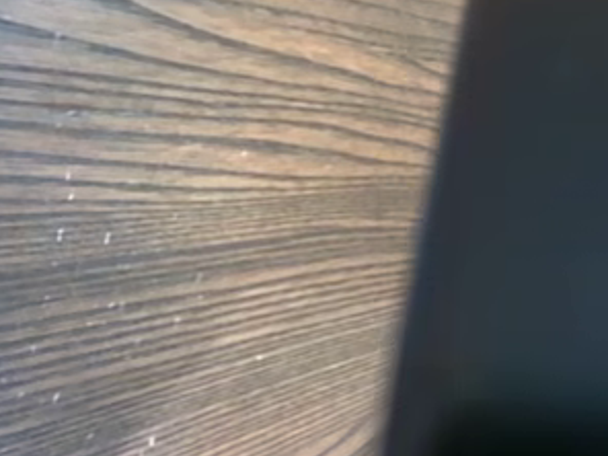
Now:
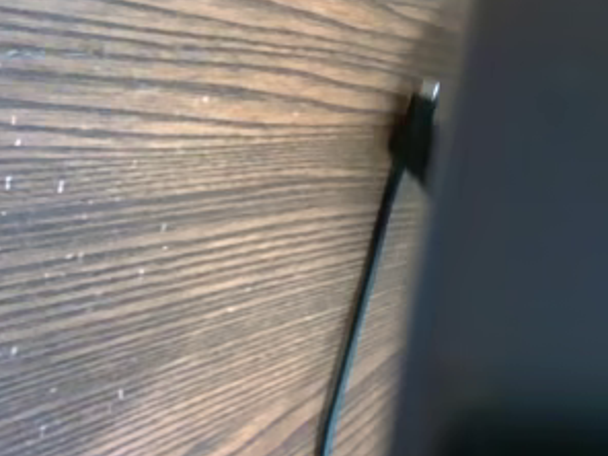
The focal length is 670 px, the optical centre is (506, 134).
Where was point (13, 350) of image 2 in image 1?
[55, 396]
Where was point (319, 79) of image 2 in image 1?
[350, 132]
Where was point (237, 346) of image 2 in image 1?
[264, 393]
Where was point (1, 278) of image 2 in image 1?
[48, 326]
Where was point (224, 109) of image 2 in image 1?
[261, 163]
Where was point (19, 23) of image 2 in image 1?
[78, 85]
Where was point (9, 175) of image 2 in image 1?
[61, 228]
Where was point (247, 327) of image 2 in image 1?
[275, 375]
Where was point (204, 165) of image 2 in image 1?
[240, 216]
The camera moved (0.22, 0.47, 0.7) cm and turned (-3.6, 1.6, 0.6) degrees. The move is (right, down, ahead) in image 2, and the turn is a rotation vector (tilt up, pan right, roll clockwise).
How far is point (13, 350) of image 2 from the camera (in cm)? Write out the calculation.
Same point in image 1: (55, 396)
Lens distortion: too large to triangulate
Estimated depth ≈ 16.9 cm
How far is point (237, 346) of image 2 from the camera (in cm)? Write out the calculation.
Same point in image 1: (264, 393)
Lens distortion: small
Without the rotation = (264, 393) rotated by (3.6, -1.6, -0.6) degrees = (251, 351)
Disparity in x = 251 - 237 = 14 px
Pixels from centre = 251 - 506 = -255 px
Depth = (focal length · move right - pixels from centre · move ahead) / disparity = (670 · 0.22 - (-255) · 0.7) / 14 = (147.4 - (-178.5)) / 14 = 325.9 / 14 = 23.3 cm
